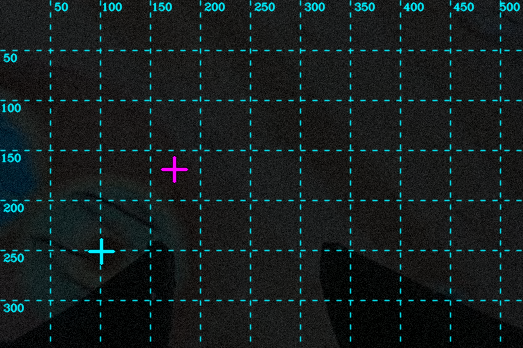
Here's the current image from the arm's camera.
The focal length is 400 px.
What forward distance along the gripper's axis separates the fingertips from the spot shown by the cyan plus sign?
Roughly 69 mm
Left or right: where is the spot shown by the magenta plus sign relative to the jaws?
Left
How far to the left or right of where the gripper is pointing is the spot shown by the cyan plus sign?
Left by 63 mm
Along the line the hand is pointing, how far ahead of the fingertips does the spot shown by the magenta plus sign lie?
Roughly 127 mm
